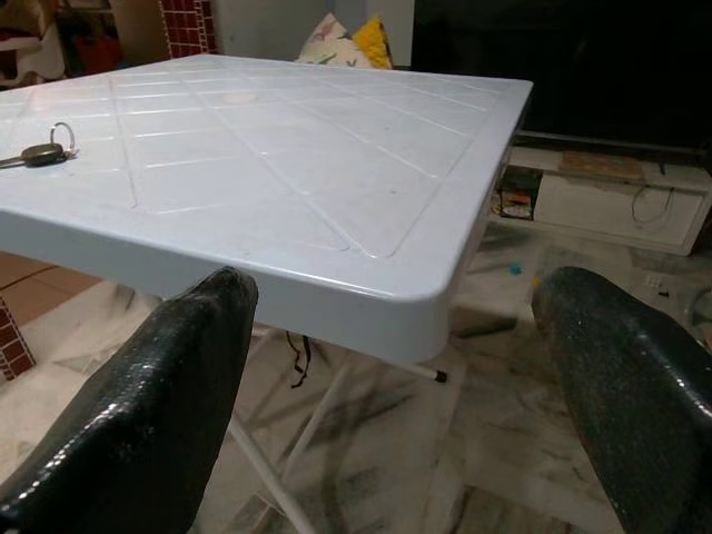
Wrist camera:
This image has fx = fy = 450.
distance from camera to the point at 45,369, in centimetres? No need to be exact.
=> 114 centimetres.
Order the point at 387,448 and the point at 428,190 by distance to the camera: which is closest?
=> The point at 428,190.
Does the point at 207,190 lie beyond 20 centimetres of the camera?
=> Yes.
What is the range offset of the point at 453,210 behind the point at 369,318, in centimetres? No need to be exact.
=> 8 centimetres.
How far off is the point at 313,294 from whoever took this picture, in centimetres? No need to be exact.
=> 24 centimetres.
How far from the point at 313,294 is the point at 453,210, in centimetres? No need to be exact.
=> 13 centimetres.
